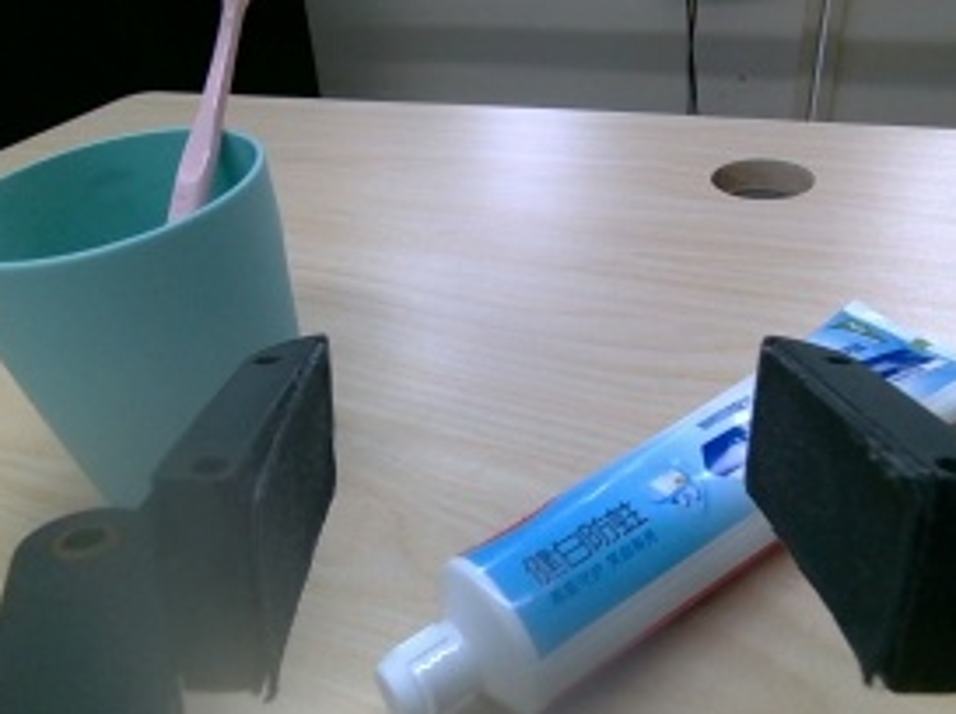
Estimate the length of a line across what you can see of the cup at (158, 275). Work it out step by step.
Physical size: about 7.8 cm
Edges: (16, 375), (271, 196)
Size in the image = sqrt((271 - 16)^2 + (375 - 196)^2) = 312 px
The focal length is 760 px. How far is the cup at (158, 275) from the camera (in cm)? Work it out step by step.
Distance from the camera = focal length * physical size / size in the image = 760 * 7.8 / 312 = 19.0 cm
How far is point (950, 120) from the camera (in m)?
1.28
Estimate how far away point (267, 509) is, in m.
0.07
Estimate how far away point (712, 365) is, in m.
0.27
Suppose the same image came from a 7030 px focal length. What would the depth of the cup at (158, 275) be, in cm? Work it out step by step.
Distance from the camera = focal length * physical size / size in the image = 7030 * 7.8 / 312 = 175.8 cm
